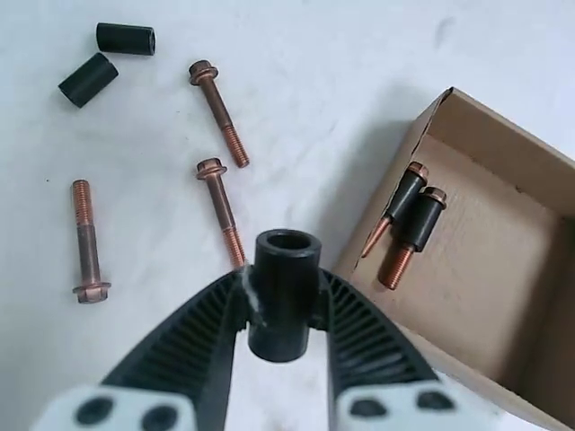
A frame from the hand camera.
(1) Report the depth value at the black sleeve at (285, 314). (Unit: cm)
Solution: 12.2cm
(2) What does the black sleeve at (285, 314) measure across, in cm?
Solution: 2.2cm
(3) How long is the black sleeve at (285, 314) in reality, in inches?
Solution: 1.7in
